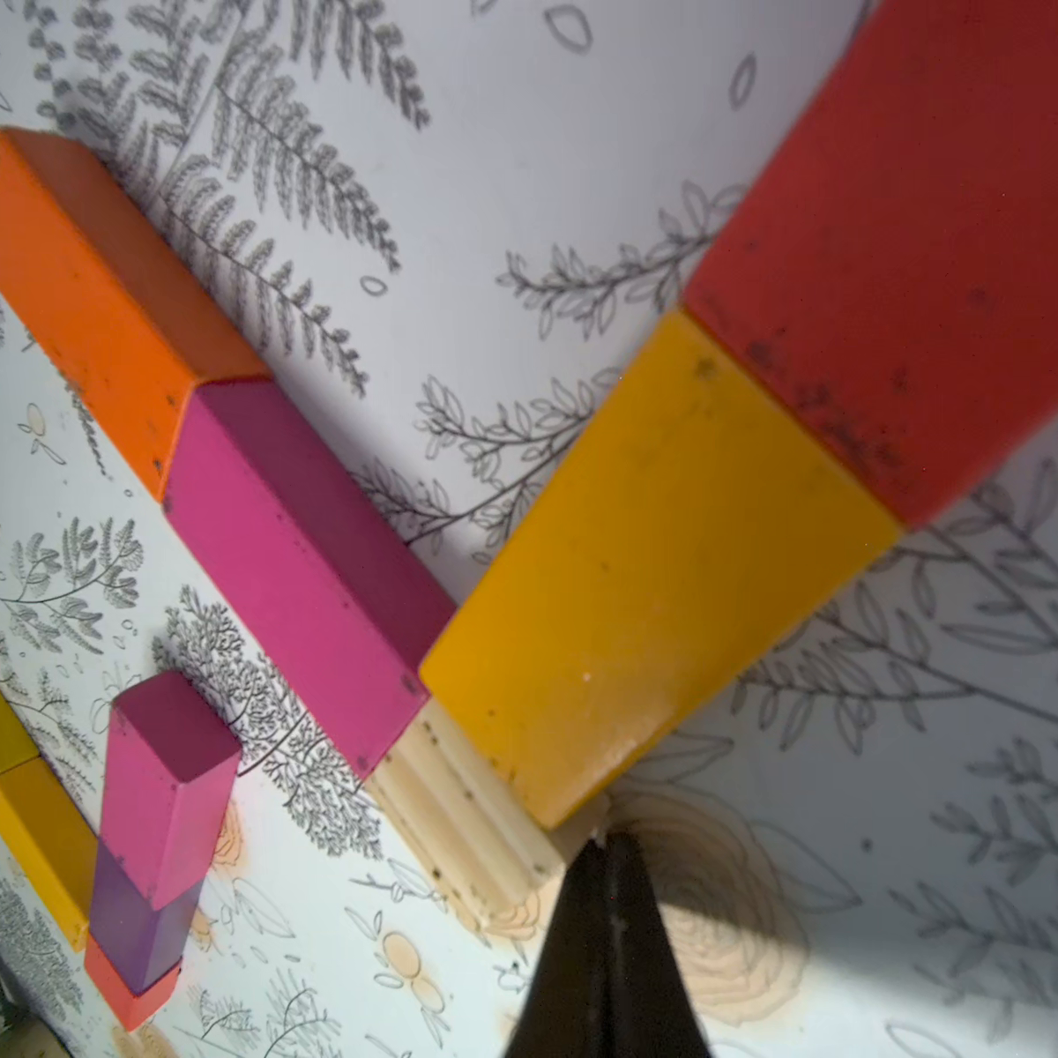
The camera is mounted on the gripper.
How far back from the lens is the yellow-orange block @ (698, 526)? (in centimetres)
6.2 cm
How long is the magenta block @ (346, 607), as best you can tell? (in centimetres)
5.9 cm
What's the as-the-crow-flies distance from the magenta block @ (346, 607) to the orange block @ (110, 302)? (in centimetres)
6.3 cm
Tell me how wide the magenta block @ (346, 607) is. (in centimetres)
3.0 cm
